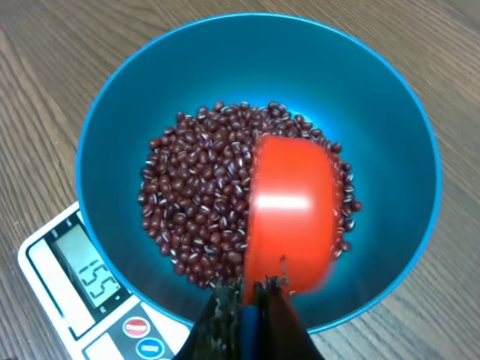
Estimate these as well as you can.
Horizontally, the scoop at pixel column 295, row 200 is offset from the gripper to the right.
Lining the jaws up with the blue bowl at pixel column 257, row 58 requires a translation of 2 mm left and 40 mm up.
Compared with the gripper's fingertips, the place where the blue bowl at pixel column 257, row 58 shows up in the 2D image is higher.
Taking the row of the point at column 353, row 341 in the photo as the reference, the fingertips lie above it.
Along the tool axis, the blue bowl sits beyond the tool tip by 158 mm.
